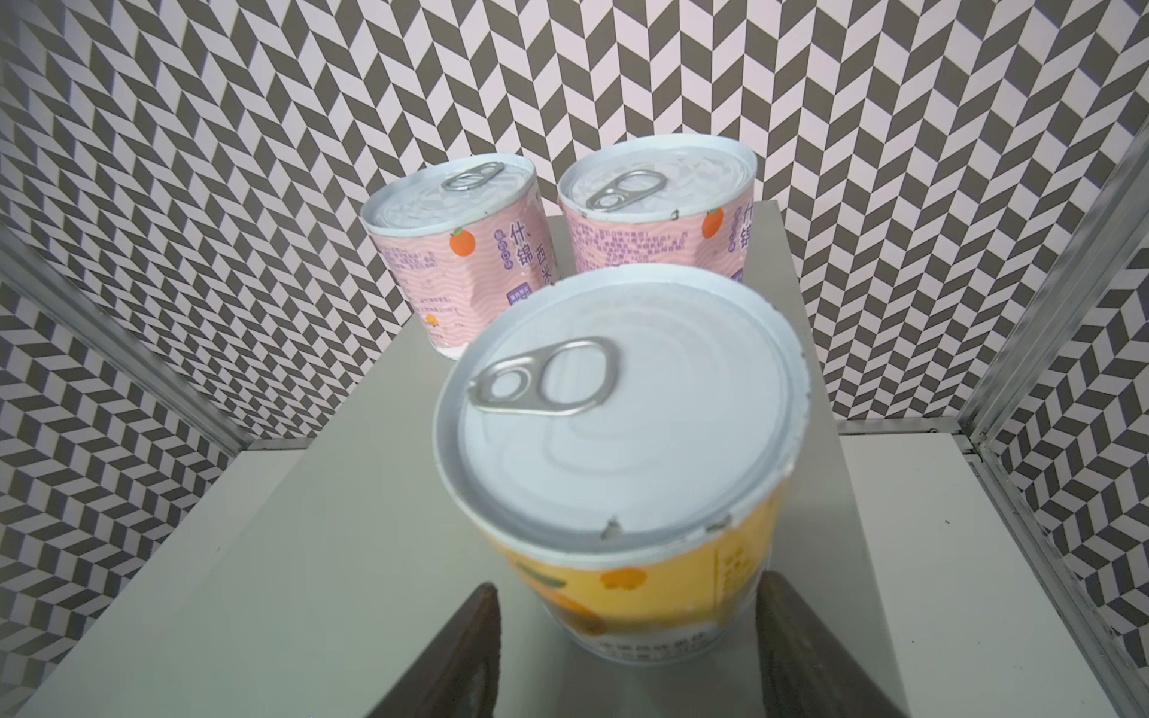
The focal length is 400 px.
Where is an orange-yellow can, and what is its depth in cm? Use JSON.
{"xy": [624, 407], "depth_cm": 7.5}
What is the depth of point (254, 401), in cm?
66.2
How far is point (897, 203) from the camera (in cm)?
37.6
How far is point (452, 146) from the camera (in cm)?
38.0
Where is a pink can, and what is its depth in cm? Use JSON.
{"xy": [456, 222], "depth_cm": 14.9}
